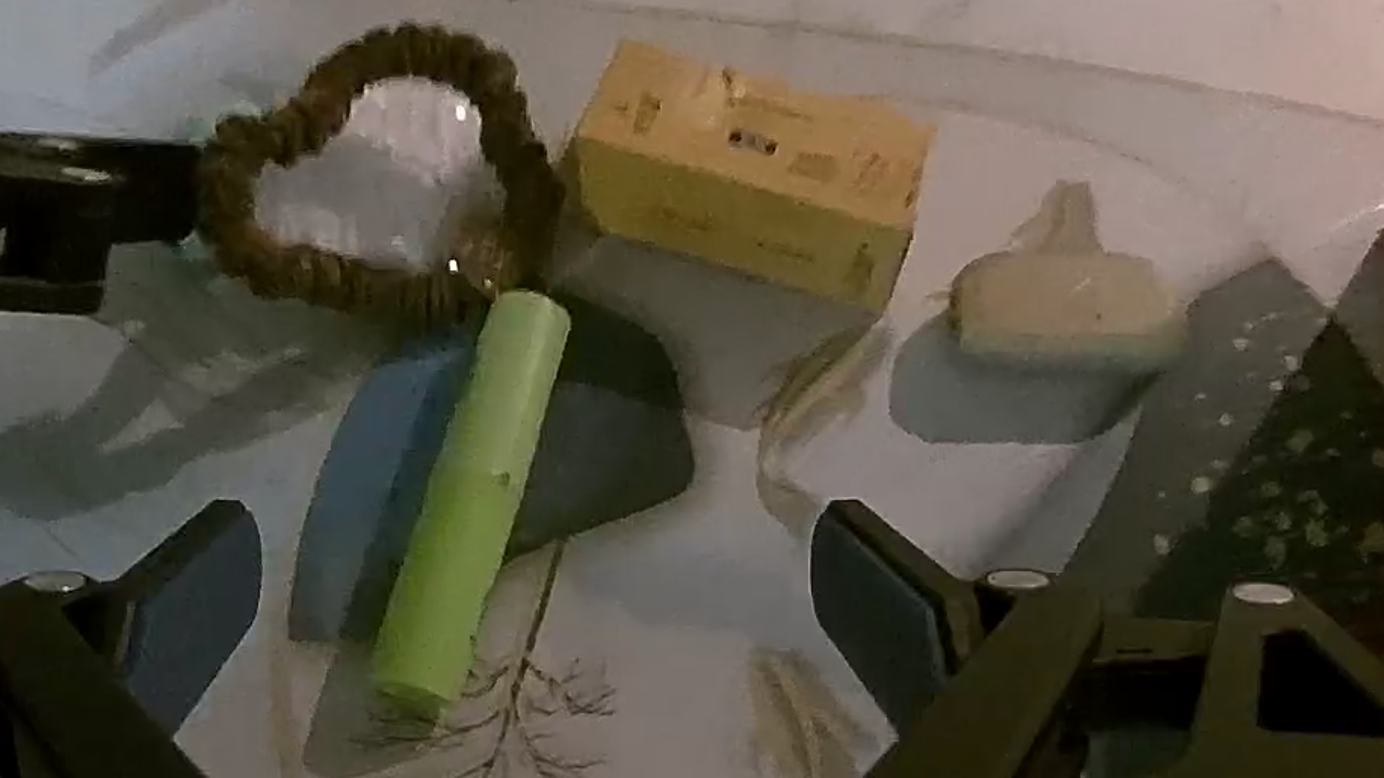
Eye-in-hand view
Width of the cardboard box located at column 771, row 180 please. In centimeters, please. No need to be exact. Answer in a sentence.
The breadth of the cardboard box located at column 771, row 180 is about 4 cm.
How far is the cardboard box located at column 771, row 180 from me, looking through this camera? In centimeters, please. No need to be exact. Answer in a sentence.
Seen from the camera, the cardboard box located at column 771, row 180 lies at a depth of 21 cm.
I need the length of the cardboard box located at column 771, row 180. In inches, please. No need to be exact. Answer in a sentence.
End to end, the cardboard box located at column 771, row 180 spans about 3 in.
